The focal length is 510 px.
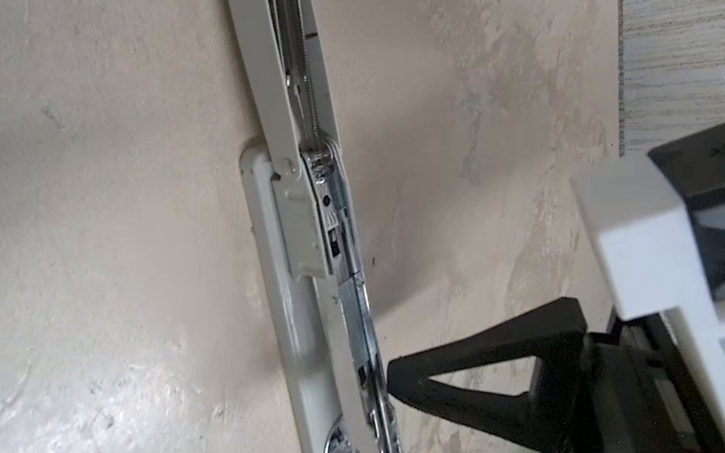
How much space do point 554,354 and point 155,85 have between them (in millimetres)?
171

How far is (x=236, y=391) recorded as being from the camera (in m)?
0.20

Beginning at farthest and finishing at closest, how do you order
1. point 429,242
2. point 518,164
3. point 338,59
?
point 518,164, point 429,242, point 338,59

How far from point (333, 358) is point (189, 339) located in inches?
2.28

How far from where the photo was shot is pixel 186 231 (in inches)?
6.95

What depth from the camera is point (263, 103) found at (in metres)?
0.18

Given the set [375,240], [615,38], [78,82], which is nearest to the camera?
[78,82]

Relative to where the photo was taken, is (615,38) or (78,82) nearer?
(78,82)

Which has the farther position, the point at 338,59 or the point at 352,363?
the point at 338,59

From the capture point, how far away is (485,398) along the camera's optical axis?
22.5 cm

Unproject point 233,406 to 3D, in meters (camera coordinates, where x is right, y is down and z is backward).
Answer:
(-0.051, 0.065, -0.198)

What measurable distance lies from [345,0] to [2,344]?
0.587 feet

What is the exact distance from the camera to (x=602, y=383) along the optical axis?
18.1 cm

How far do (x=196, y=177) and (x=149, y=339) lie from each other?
5.4cm

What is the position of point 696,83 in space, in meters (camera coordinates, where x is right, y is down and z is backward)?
(0.350, -0.143, -0.551)

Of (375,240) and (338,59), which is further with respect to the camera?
(375,240)

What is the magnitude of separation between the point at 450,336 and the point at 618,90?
36.2 centimetres

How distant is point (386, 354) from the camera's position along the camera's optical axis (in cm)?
27.1

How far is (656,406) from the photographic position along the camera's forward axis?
16.5cm

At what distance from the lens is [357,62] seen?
0.24m

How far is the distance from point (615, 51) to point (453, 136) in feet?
1.06

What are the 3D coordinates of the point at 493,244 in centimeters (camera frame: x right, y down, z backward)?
(8.7, 1.1, -35.3)

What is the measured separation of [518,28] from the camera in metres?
0.36
